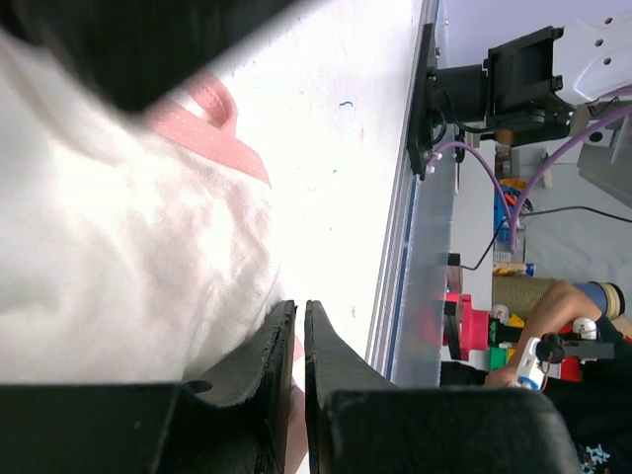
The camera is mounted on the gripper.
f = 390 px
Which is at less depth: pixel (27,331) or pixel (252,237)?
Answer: Pixel (27,331)
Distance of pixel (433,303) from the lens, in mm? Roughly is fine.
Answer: 653 millimetres
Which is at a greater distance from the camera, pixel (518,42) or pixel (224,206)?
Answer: Pixel (518,42)
